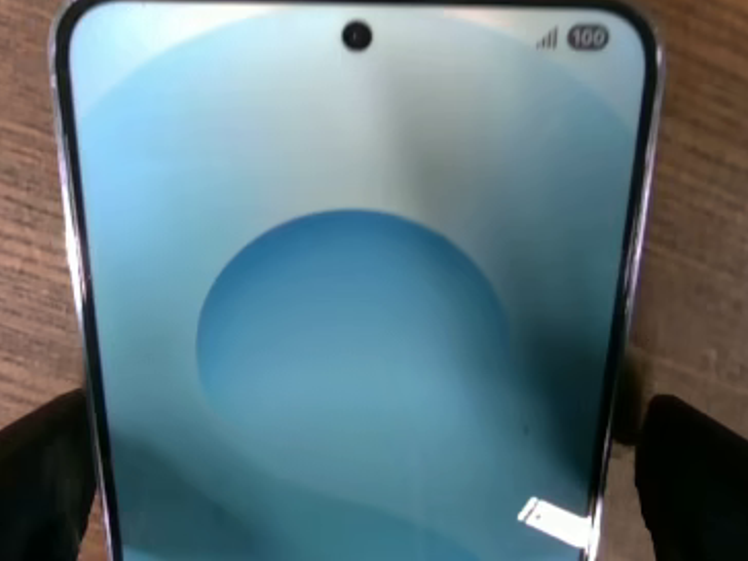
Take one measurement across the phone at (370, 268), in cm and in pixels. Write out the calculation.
Actual span ≈ 7.1 cm
Endpoints: (70, 268), (636, 268)
Span in pixels = 636 - 70 = 566 px
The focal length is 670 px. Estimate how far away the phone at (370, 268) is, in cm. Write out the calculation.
Depth = focal length × actual span / span in pixels = 670 × 7.1 / 566 = 8.4 cm
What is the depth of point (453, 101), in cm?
7.7
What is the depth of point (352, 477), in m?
0.088
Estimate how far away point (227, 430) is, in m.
0.086
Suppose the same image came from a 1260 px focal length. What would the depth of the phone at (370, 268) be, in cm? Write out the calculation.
Depth = focal length × actual span / span in pixels = 1260 × 7.1 / 566 = 15.8 cm
